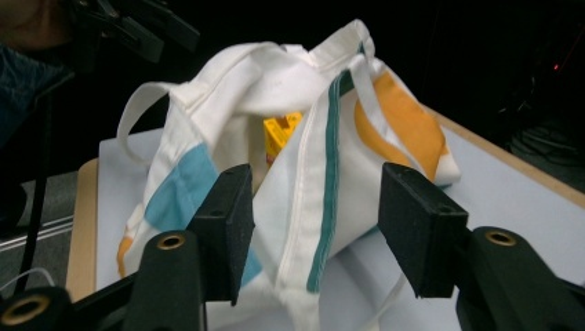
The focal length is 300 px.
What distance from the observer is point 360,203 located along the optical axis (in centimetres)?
24.1

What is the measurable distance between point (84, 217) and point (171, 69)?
890 mm

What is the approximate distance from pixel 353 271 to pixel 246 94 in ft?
0.66

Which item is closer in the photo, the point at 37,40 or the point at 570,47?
the point at 37,40

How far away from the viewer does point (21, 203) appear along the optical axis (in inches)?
14.44

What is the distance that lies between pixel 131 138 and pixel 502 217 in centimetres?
51.0

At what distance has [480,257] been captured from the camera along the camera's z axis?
6.2 cm

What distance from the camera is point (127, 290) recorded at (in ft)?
0.21

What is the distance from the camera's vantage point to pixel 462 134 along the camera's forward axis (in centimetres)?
48.2

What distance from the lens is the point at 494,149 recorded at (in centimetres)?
45.0

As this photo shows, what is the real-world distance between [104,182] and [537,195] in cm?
54.3

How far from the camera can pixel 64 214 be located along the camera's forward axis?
1281mm

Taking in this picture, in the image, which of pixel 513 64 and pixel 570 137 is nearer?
pixel 513 64

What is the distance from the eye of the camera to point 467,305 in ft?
0.22

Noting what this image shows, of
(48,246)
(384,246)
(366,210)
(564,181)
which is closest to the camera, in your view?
(366,210)

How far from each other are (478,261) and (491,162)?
428 mm

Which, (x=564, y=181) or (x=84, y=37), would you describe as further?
(x=564, y=181)

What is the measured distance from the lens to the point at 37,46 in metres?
0.32

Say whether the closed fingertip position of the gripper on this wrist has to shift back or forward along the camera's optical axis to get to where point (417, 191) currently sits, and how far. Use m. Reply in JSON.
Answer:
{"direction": "back", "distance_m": 0.031}

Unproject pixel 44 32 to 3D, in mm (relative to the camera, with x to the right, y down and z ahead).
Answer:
(-259, -139, 312)

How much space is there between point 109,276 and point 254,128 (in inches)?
7.90

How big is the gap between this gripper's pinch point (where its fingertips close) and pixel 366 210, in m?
0.14

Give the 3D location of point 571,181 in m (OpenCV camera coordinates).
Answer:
(1.277, 0.074, 1.359)

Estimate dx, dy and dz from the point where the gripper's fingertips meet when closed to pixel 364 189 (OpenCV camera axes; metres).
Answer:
(0.049, 0.013, 0.126)

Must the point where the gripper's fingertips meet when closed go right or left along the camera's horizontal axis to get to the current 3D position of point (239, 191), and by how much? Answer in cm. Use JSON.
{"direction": "left", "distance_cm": 2.3}

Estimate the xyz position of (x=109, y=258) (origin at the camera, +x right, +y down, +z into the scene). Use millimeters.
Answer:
(-183, 94, 300)

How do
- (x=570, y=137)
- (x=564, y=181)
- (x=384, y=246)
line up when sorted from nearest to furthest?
(x=384, y=246)
(x=564, y=181)
(x=570, y=137)
